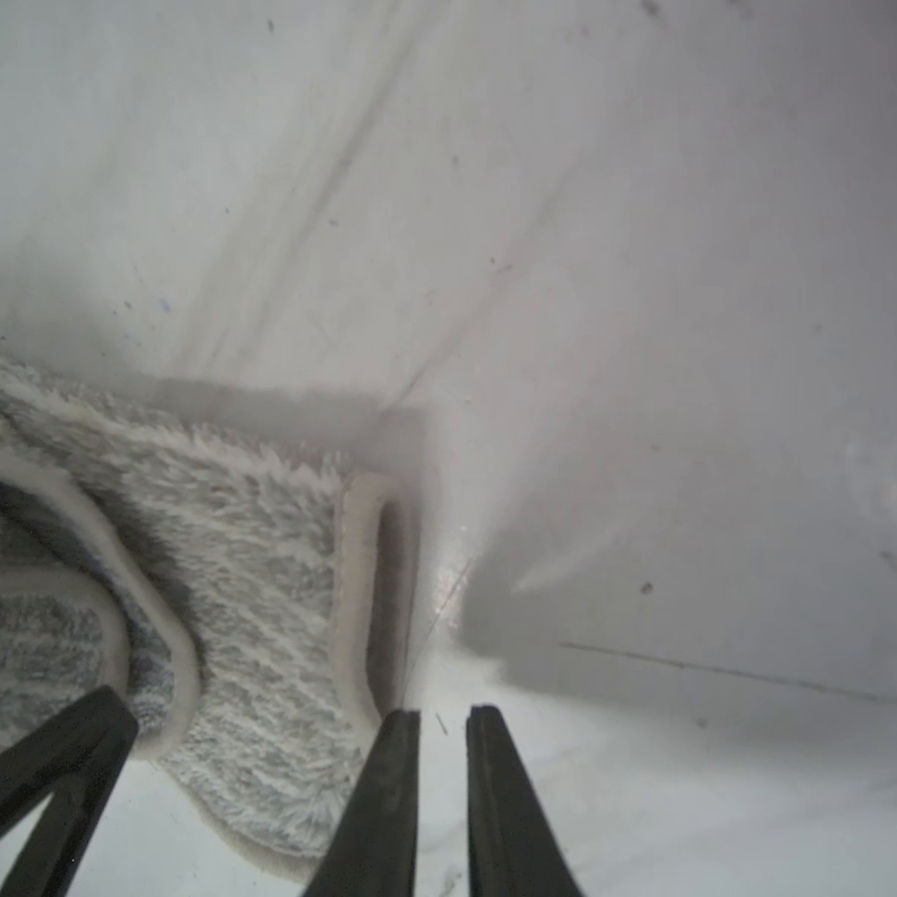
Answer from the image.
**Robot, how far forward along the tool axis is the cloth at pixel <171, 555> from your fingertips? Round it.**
Around 3 centimeters forward.

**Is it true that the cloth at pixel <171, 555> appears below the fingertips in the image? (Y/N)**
N.

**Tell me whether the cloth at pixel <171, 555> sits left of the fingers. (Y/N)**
Y

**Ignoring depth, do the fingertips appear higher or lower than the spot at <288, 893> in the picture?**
In the picture, the fingertips appear higher than the spot at <288, 893>.

